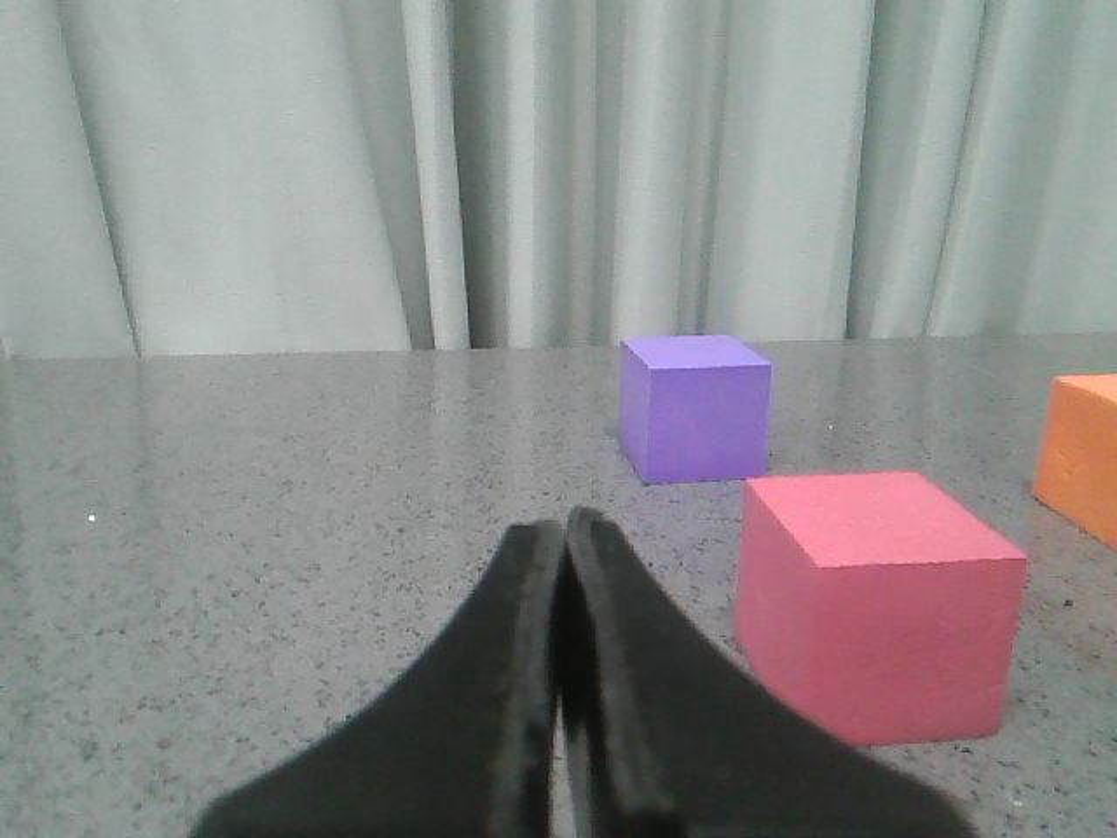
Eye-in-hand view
gripper aperture needed for the purple cube at x=695, y=391?
7.7 centimeters
For a two-finger grasp, how wide is the pink-red cube at x=878, y=592?
8.5 centimeters
which one is more distant the purple cube at x=695, y=391 or the pink-red cube at x=878, y=592
the purple cube
